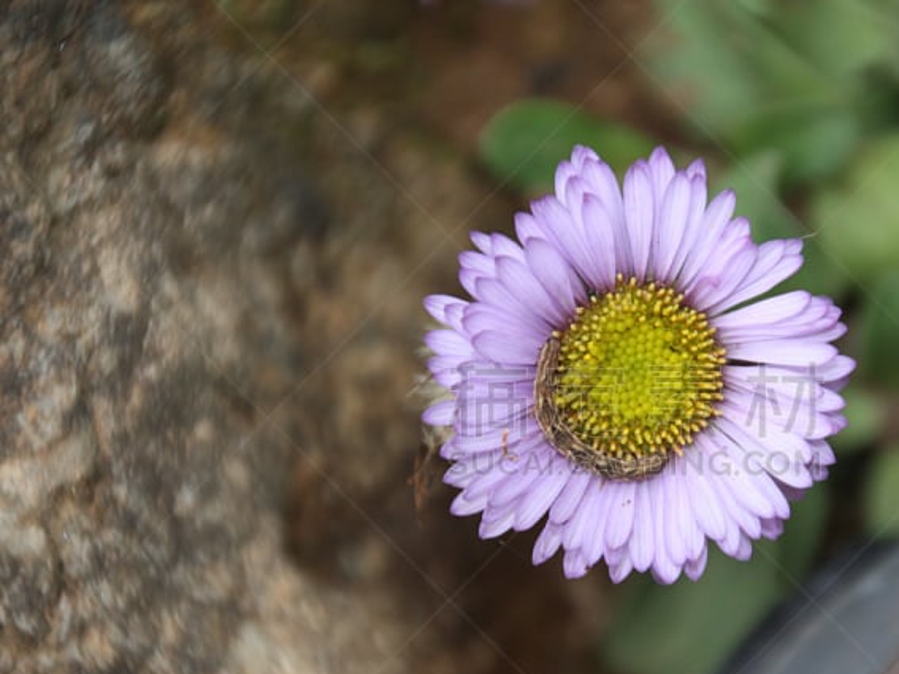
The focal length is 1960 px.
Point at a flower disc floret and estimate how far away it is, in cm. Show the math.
Location: (630, 379)
Opposite edges: (574, 459), (684, 303)
Apparent size = √((684 − 574)² + (459 − 303)²) = 191 px
Real size ≈ 1.7 cm
Distance from the camera = focal length × real size / apparent size = 1960 × 1.7 / 191 = 17.4 cm
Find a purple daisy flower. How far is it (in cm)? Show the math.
Location: (633, 375)
Opposite edges: (516, 216), (763, 536)
Apparent size = √((763 − 516)² + (536 − 216)²) = 404 px
Real size ≈ 3.4 cm
Distance from the camera = focal length × real size / apparent size = 1960 × 3.4 / 404 = 16.5 cm
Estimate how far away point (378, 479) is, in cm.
20.3
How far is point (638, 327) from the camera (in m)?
0.172
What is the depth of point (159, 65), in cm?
17.9
